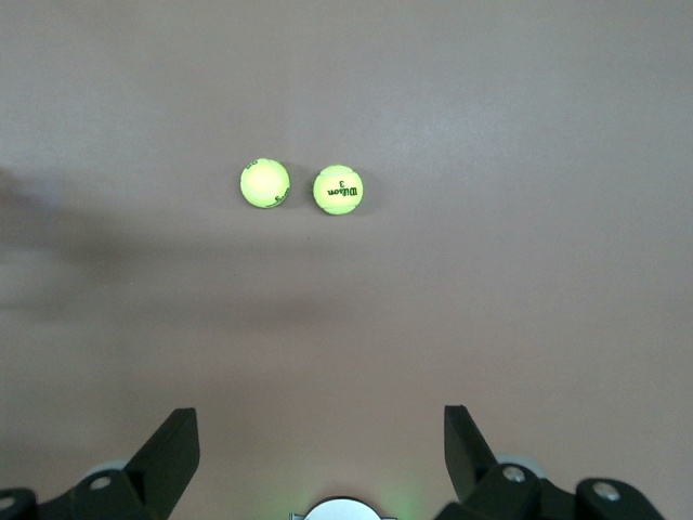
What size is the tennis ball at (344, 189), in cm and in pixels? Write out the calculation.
True size ≈ 6.6 cm
Edges: (313, 189), (362, 189)
Apparent size = 362 − 313 = 49 px
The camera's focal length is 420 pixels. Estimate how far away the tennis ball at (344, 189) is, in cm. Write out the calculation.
Depth = focal length × true size / apparent size = 420 × 6.6 / 49 = 56.6 cm
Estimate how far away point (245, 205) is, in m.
0.626
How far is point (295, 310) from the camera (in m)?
0.654
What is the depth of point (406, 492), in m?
0.710
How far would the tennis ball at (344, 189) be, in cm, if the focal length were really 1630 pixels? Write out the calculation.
Depth = focal length × true size / apparent size = 1630 × 6.6 / 49 = 219.6 cm
